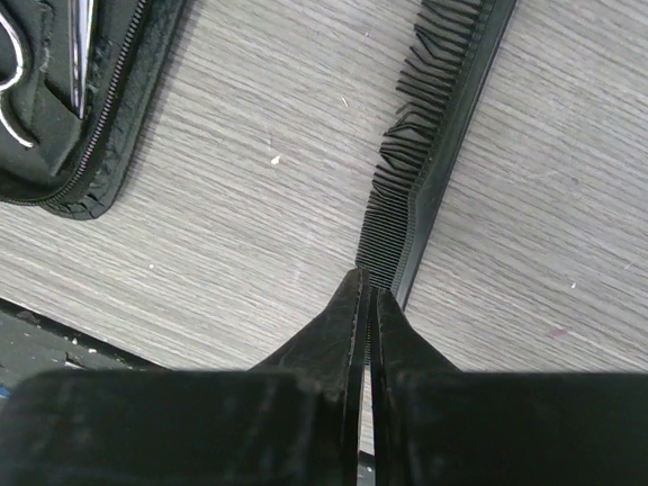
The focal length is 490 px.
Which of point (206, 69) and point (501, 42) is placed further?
point (206, 69)

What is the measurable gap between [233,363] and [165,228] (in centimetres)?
7.2

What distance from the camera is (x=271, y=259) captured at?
196mm

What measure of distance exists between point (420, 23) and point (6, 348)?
10.06 inches

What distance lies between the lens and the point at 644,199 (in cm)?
14.7

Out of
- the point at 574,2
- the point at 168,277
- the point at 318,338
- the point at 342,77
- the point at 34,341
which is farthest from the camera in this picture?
the point at 34,341

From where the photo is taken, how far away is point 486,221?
0.542ft

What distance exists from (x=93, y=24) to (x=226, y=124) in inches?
1.85

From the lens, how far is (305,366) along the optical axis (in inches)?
3.38

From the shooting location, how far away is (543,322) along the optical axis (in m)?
0.181

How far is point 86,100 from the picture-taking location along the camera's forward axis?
169 mm

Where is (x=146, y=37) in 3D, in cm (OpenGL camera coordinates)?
(-5.3, 6.3, -15.5)

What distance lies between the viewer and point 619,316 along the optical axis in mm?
171

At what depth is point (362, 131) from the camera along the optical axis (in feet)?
0.526

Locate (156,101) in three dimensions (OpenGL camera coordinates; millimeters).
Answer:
(-57, 48, -174)

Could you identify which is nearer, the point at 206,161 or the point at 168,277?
the point at 206,161

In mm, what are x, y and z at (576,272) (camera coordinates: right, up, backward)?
(92, -11, -167)

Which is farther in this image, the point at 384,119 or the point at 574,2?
the point at 384,119

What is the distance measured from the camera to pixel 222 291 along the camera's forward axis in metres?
0.212

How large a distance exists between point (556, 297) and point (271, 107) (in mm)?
123

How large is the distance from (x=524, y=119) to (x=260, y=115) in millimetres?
86

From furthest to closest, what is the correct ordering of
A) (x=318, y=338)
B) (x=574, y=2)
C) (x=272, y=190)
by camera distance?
(x=272, y=190) > (x=574, y=2) > (x=318, y=338)

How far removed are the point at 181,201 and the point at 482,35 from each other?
0.123 m
